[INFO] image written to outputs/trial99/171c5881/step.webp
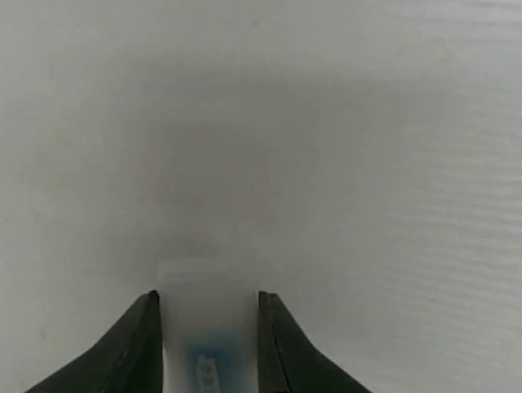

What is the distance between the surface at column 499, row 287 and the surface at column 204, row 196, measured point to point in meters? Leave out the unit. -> 0.078
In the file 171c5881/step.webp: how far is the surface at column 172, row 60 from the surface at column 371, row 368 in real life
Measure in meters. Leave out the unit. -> 0.096
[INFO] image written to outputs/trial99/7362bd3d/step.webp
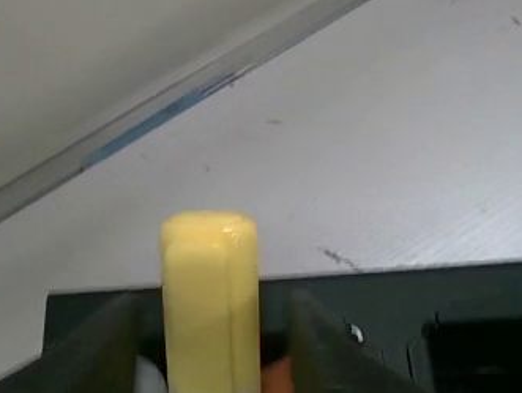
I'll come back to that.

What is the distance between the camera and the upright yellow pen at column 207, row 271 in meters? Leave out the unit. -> 0.136
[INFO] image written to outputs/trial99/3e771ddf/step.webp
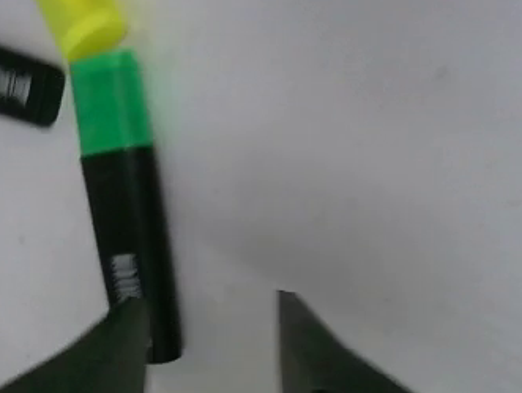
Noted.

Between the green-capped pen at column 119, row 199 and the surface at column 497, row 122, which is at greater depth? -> green-capped pen at column 119, row 199
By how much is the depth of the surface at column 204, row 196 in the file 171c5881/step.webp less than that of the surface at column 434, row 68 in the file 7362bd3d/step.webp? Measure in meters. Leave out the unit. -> 0.187
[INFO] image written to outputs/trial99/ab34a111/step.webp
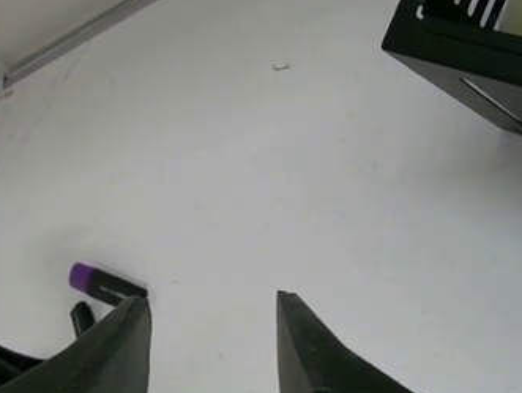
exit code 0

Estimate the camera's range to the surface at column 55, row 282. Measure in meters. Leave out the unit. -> 0.637
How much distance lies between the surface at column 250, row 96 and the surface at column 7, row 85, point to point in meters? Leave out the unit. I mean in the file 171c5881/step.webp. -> 0.070
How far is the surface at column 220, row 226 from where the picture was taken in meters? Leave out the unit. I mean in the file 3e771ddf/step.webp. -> 0.204
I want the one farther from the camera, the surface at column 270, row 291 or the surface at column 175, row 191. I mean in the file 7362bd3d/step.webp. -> surface at column 175, row 191
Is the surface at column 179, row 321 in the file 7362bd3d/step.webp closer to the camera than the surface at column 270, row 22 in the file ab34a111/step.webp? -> Yes
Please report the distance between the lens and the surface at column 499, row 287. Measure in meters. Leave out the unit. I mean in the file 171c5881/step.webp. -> 0.155
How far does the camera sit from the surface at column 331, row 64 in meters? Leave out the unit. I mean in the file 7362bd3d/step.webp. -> 0.360
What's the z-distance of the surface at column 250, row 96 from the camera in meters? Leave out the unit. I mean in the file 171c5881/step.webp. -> 0.159
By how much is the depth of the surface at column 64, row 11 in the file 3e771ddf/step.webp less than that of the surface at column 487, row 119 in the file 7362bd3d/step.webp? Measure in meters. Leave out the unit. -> 0.132
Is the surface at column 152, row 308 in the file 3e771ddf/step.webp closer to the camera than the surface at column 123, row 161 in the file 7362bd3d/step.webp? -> Yes
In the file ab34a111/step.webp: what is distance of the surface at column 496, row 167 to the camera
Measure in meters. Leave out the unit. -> 0.349
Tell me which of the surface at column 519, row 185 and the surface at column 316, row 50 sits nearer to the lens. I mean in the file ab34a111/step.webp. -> surface at column 519, row 185
